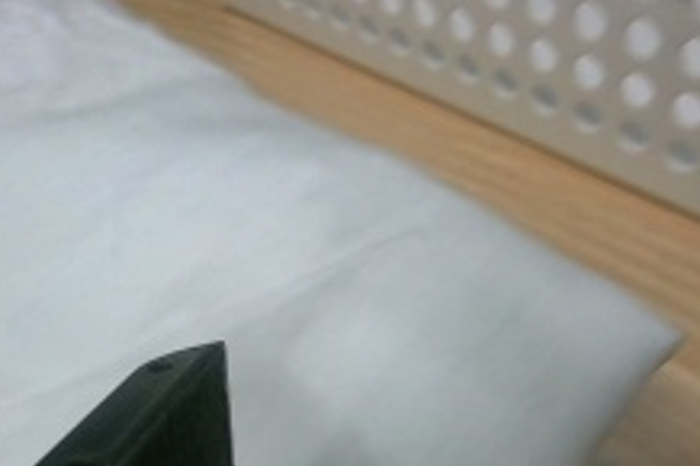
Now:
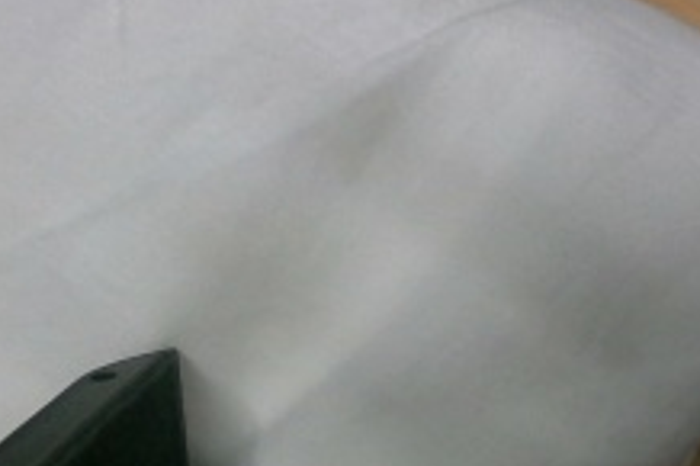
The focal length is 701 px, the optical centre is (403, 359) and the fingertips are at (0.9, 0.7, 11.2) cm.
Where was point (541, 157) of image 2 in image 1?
[429, 346]
